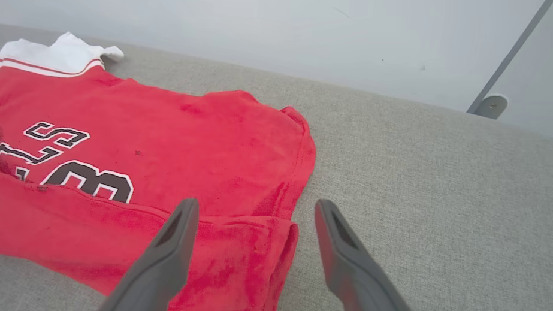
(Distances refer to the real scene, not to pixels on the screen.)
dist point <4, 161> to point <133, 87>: 14.6 centimeters
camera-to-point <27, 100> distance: 31.1 centimeters
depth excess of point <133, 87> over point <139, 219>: 10.0 centimeters
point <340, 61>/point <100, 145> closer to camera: Point <100, 145>
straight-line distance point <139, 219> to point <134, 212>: 0.8 centimeters
